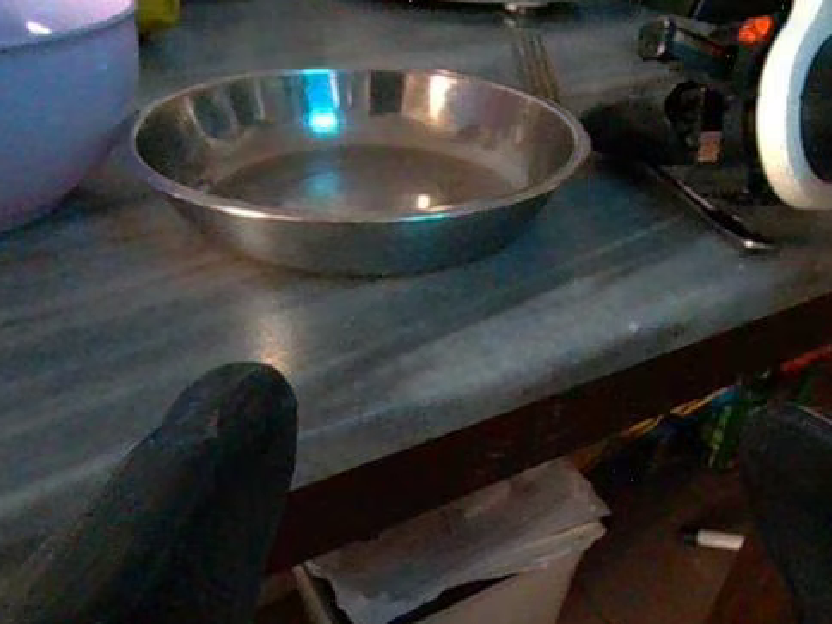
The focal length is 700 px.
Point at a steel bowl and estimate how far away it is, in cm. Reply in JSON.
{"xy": [329, 172], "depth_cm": 27.0}
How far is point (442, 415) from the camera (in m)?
0.187
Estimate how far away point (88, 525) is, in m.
0.064
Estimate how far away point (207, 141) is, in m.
0.253
